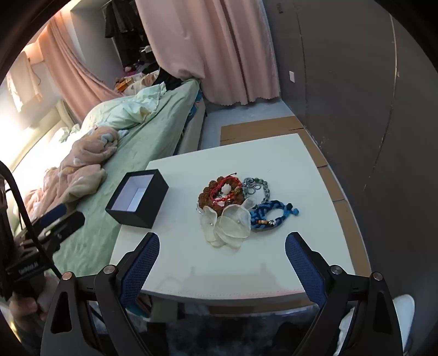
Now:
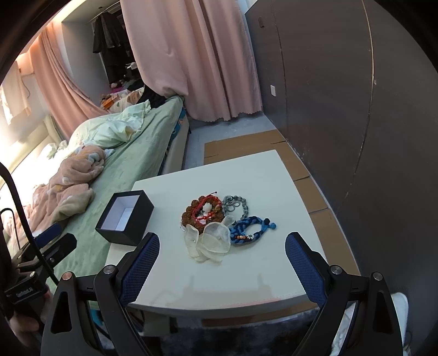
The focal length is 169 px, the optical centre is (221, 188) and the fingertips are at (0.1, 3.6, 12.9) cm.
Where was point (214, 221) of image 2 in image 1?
[234, 204]
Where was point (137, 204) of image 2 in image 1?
[151, 184]
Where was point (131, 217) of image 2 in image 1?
[144, 197]
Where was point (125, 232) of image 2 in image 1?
[137, 213]
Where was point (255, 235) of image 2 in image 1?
[277, 220]
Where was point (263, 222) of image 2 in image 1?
[285, 207]
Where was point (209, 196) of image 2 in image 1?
[228, 177]
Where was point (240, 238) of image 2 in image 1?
[261, 223]
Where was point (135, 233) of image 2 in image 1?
[147, 214]
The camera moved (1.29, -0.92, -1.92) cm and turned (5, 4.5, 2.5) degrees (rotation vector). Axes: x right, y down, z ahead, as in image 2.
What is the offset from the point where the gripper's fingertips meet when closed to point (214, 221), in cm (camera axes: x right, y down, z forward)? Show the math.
In image 1: (234, 204)
Lens distortion: small
Without the rotation = (234, 204) rotated by (-5, -4.5, -2.5) degrees = (222, 219)
Disparity in x = 222 - 214 = 8 px, too small to triangulate
Depth by eye ≈ 28.5 cm
Right of the camera ≈ -1.1 cm
Down from the camera ≈ 5.7 cm
From the fingertips = (right, down, depth) - fingertips = (-1.1, 5.7, 28.5) - (0.1, 3.6, 12.9) = (-1.2, 2.1, 15.6) cm
Between the fingers? no
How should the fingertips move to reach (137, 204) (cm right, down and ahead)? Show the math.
In image 1: (151, 184)
Lens distortion: small
Without the rotation = (151, 184) rotated by (-5, -4.5, -2.5) degrees = (135, 202)
Disparity in x = 135 - 137 = -2 px, too small to triangulate
Depth by eye ≈ 32.4 cm
Right of the camera ≈ -17.5 cm
Down from the camera ≈ 3.5 cm
From the fingertips = (right, down, depth) - fingertips = (-17.5, 3.5, 32.4) - (0.1, 3.6, 12.9) = (-17.6, -0.1, 19.5) cm
Between the fingers? no
